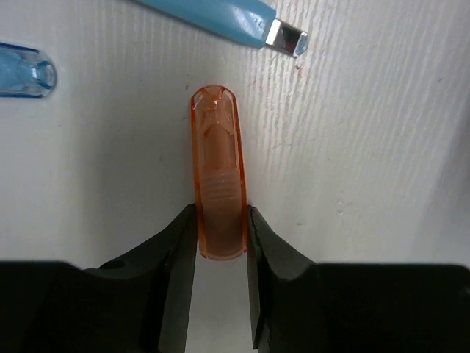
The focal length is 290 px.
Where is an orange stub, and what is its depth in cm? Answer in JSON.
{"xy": [217, 154], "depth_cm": 13.0}
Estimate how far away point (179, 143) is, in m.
0.14
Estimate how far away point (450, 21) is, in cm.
12.8
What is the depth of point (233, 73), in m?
0.13
